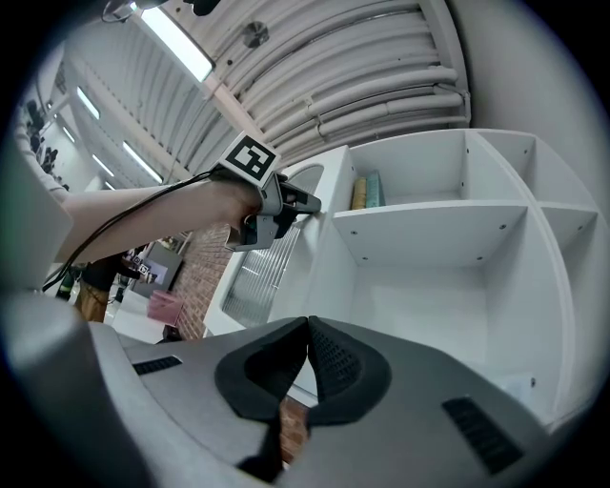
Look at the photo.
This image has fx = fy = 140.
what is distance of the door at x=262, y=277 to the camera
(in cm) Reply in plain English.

The door at x=262, y=277 has a depth from the camera of 32.3 cm.

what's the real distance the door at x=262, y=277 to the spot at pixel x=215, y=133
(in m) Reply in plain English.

In the real scene, the door at x=262, y=277 and the spot at pixel x=215, y=133 are separated by 2.403 m, point to point.

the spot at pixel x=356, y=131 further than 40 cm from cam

yes

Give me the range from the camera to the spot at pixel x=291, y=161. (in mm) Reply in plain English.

Along the camera's viewing axis, the spot at pixel x=291, y=161 is 1338 mm out.

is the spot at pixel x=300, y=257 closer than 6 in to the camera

no

